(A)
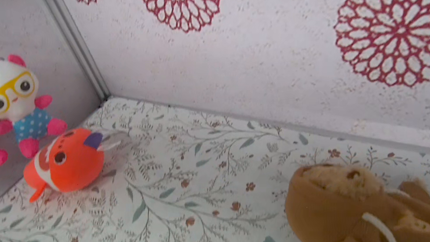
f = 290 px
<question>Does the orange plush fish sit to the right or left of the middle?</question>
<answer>left</answer>
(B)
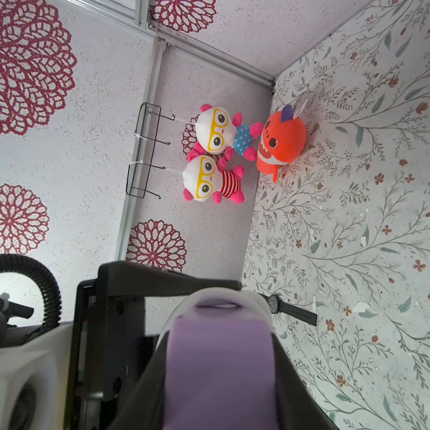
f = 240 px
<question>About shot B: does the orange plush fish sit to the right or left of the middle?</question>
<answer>right</answer>
